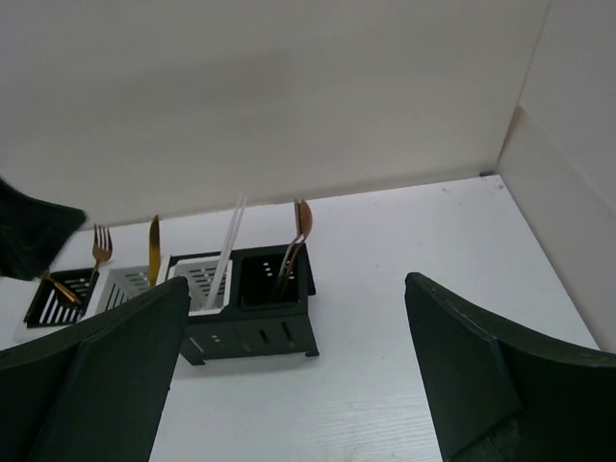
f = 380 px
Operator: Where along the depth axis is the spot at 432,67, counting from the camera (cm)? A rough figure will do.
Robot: 56 centimeters
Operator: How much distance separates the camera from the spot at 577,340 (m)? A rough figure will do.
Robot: 0.51 meters
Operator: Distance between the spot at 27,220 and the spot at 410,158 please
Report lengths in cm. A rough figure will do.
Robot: 59 centimeters
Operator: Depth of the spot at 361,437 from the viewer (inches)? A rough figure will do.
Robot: 18 inches
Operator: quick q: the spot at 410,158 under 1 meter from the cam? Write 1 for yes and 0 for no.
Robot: 1
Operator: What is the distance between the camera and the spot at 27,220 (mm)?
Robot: 277 millimeters
